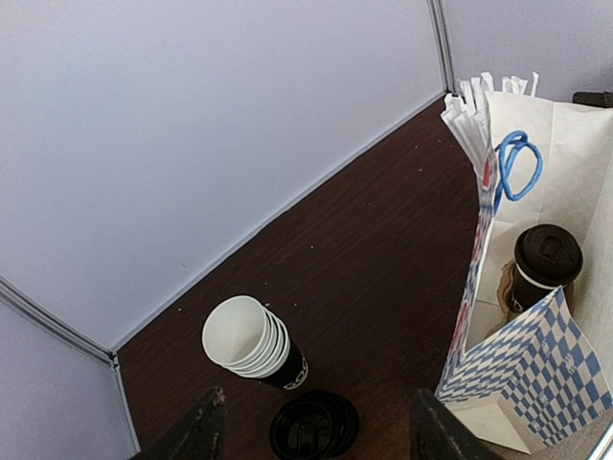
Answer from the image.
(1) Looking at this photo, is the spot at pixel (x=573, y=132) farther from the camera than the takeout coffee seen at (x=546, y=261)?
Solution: No
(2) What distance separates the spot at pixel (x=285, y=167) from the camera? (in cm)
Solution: 68.9 cm
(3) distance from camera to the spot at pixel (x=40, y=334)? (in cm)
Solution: 47.0 cm
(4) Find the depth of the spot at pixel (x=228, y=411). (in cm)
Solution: 44.7 cm
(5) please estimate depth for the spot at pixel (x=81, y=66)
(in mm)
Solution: 375 mm
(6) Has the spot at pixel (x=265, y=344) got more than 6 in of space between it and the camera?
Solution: Yes
